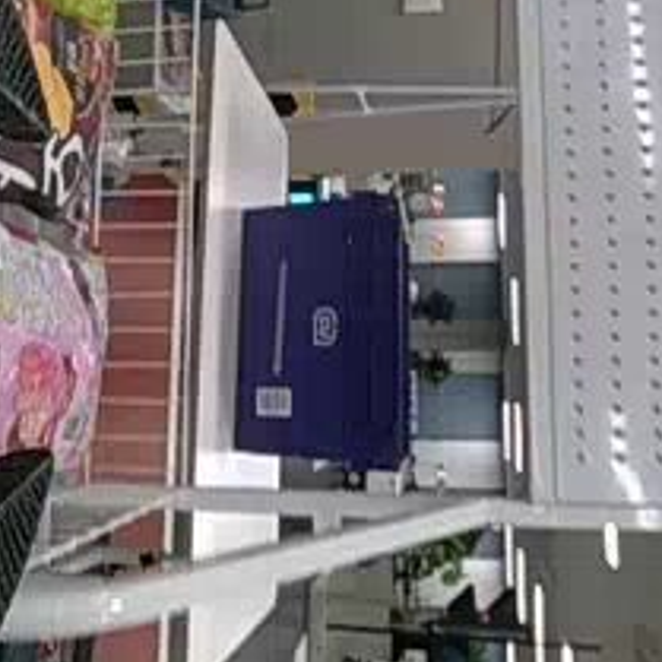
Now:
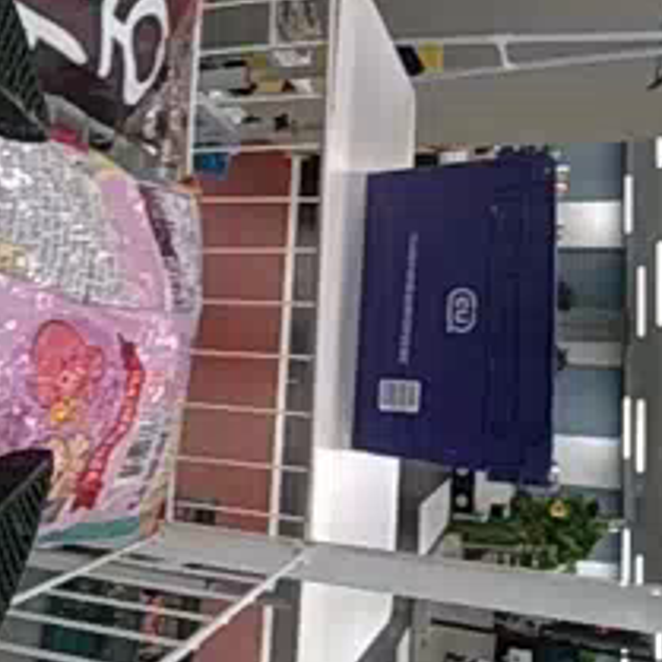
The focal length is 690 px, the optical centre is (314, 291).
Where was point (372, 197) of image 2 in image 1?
[247, 230]
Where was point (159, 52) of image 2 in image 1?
[78, 171]
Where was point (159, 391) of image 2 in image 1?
[85, 389]
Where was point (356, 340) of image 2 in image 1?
[236, 356]
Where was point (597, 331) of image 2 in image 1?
[476, 340]
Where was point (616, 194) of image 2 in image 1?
[491, 211]
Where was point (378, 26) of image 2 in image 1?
[251, 81]
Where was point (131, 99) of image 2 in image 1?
[61, 203]
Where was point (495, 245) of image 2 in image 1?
[351, 271]
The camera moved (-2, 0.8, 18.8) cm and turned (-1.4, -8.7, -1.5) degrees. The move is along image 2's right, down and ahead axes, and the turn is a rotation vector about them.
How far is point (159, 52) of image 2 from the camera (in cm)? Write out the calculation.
Match in image 1: (78, 171)
Lens distortion: small
Without the rotation = (78, 171) rotated by (1.4, 8.7, 1.5) degrees = (193, 154)
Disparity in y = 154 − 52 = 102 px
Pixels from centre = 154 − 291 = -137 px
Depth = (focal length × move down − pixels from centre × move ahead) ÷ disparity = (690 × 0.8 − (-137) × 18.8) ÷ 102 = (552 − (-2575.6)) ÷ 102 = 3127.6 ÷ 102 = 30.7 cm
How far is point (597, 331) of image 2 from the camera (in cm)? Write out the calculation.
Match in image 1: (476, 340)
Lens distortion: small
Without the rotation = (476, 340) rotated by (1.4, 8.7, 1.5) degrees = (590, 331)
Disparity in x = 590 − 597 = -7 px, too small to triangulate
Depth ≈ 722.9 cm
